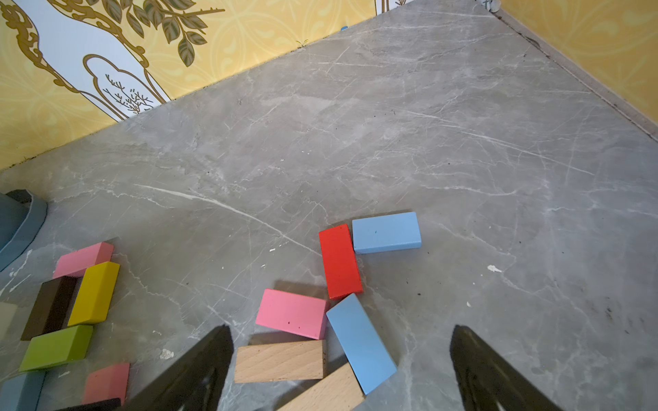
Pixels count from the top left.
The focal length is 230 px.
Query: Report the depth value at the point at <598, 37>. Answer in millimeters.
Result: 286 millimeters
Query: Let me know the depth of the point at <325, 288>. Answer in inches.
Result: 8.6 inches
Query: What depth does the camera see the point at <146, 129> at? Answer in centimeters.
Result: 41.5 centimeters
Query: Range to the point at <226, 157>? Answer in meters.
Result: 0.336 meters
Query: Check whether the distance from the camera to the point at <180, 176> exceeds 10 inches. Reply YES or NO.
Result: YES
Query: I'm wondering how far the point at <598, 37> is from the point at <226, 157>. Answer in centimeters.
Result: 50.3 centimeters
